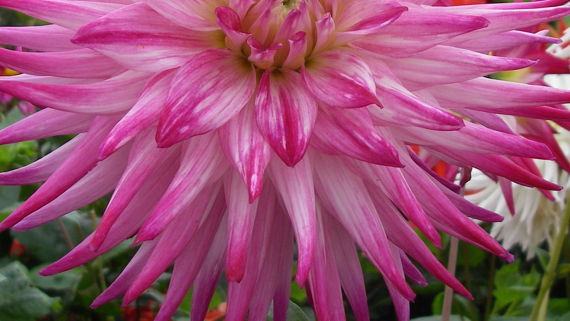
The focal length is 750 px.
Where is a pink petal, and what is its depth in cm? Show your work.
Position in the image: (285, 114)
Opposite edges: (278, 70), (294, 165)
Size in the image = sqrt((294 - 278)^2 + (165 - 70)^2) = 96 px
Actual size: about 3.0 cm
Distance from the camera = focal length * actual size / size in the image = 750 * 3.0 / 96 = 23.4 cm
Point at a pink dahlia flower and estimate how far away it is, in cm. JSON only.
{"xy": [264, 62], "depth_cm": 25.0}
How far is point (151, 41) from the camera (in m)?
0.234
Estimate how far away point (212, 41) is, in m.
0.257
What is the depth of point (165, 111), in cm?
22.1
